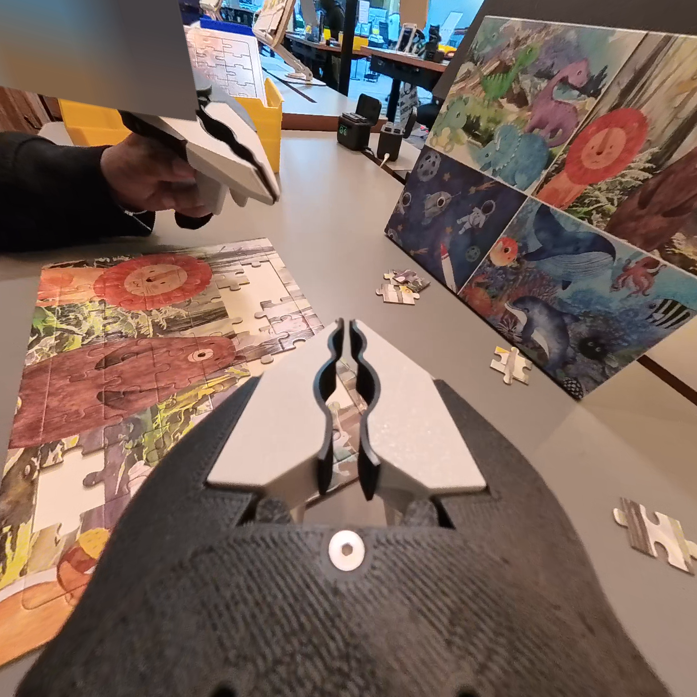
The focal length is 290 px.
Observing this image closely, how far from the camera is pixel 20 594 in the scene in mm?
133

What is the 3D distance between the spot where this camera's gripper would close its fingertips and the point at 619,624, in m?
0.129

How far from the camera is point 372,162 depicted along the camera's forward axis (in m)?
0.625

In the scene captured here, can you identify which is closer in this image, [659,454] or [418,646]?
[418,646]

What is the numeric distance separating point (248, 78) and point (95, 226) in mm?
454

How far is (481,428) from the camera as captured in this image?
0.078m

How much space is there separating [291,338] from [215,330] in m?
0.066

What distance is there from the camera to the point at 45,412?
189mm

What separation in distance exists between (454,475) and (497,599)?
0.077 feet

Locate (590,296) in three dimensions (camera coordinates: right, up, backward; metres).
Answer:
(0.197, 0.043, -0.237)

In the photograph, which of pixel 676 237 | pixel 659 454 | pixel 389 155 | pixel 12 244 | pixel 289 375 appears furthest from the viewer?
pixel 389 155

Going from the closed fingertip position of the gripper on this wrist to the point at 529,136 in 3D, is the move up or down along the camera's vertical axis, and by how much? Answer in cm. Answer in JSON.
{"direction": "up", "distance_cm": 17.6}

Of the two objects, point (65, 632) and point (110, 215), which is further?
point (110, 215)

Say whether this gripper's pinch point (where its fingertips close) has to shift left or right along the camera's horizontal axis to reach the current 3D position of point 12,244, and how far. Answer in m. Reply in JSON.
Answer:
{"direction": "left", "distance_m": 0.323}

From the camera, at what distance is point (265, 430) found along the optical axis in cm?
7.7

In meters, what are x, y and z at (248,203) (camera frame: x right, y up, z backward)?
(-0.145, 0.209, -0.423)

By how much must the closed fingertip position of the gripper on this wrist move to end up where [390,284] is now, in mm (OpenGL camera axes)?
(48, 59, -180)

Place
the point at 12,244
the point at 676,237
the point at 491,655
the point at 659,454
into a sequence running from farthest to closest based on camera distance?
the point at 12,244
the point at 659,454
the point at 676,237
the point at 491,655

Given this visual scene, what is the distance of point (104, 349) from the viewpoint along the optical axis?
0.742 ft

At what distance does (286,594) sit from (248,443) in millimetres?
35

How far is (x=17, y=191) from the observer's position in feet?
0.850

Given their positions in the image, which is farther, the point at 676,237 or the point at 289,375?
the point at 676,237

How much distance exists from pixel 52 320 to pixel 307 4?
16.646 feet

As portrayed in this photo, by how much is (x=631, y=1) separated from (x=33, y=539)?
504mm

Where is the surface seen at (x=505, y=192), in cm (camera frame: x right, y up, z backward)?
(15.2, 15.0, -28.2)

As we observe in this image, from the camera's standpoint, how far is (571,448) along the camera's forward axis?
0.219 meters

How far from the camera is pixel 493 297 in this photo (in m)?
0.299
